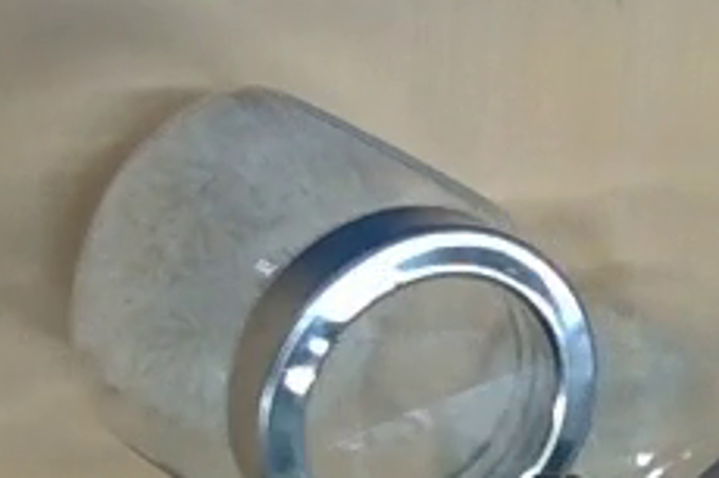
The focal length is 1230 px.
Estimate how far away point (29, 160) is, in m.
0.290
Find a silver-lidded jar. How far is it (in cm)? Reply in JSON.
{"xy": [314, 329], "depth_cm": 21.1}
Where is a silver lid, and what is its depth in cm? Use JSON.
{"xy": [376, 254], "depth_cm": 21.2}
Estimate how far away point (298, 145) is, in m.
0.240
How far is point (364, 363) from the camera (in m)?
0.223
